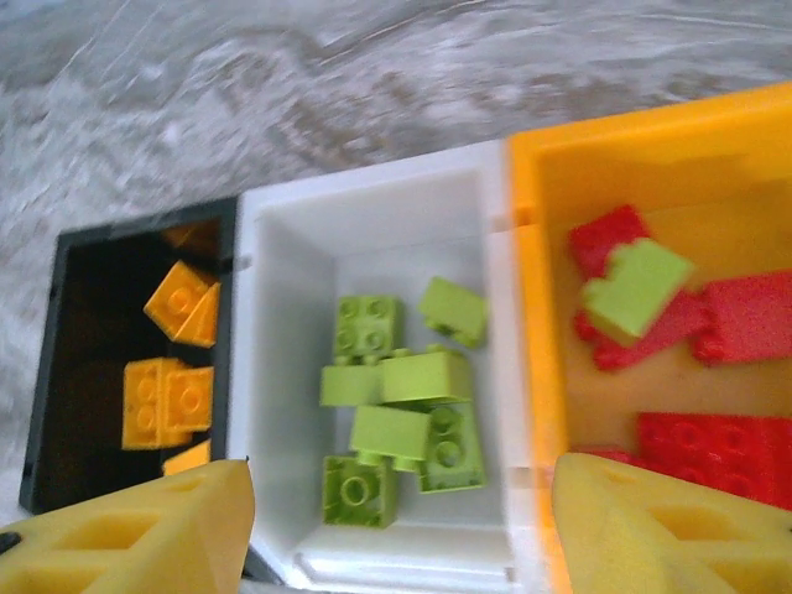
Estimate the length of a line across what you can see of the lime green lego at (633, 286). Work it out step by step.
True span ≈ 2.5 cm
Edge pixels: (607, 267), (663, 310)
Span in the image = √((663 − 607)² + (310 − 267)²) = 71 px
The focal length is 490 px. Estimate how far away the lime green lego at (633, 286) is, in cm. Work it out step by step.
Depth = focal length × true span ÷ span in the image = 490 × 2.5 ÷ 71 = 17.3 cm
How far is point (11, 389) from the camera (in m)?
0.363
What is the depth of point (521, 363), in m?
0.165
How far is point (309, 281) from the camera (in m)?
0.255
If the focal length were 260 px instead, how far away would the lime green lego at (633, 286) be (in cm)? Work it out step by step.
Depth = focal length × true span ÷ span in the image = 260 × 2.5 ÷ 71 = 9.2 cm
